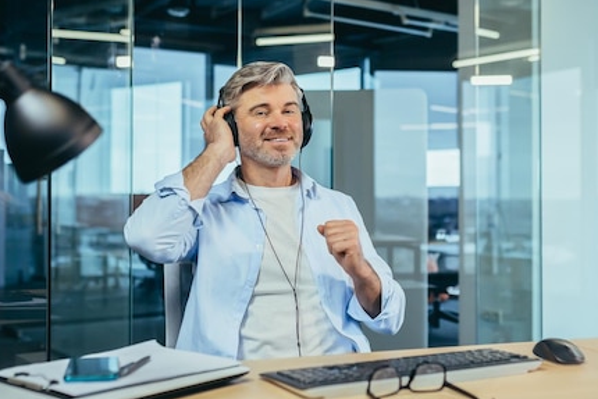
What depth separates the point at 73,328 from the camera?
3.11 meters

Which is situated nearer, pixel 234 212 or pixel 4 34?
pixel 234 212

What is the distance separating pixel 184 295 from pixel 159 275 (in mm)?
1316

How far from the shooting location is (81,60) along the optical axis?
301 cm

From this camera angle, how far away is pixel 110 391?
122 centimetres

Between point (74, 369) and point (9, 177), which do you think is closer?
point (74, 369)

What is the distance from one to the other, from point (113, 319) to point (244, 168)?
1.24 metres

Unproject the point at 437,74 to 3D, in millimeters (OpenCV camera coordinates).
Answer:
(1451, -1314, 8076)

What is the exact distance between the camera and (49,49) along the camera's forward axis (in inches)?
109

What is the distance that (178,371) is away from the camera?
1.33 meters

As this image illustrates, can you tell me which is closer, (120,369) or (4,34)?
(120,369)

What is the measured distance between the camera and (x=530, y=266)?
14.5 ft

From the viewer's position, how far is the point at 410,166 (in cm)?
570

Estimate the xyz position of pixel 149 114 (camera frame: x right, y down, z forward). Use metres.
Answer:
(-0.71, -0.40, 3.73)

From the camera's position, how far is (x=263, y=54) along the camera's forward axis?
12.2 feet

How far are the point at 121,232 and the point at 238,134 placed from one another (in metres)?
1.33

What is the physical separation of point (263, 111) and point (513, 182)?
2.62 meters

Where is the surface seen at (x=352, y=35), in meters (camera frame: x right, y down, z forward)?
(0.56, -1.71, 8.05)

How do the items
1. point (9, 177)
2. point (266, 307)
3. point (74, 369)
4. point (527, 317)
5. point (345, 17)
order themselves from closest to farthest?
1. point (74, 369)
2. point (266, 307)
3. point (9, 177)
4. point (527, 317)
5. point (345, 17)

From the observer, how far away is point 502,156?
4537 mm

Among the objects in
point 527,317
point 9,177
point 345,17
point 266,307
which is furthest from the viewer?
point 345,17

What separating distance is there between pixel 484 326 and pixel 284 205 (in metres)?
2.65

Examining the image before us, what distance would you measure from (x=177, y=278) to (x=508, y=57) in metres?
3.01
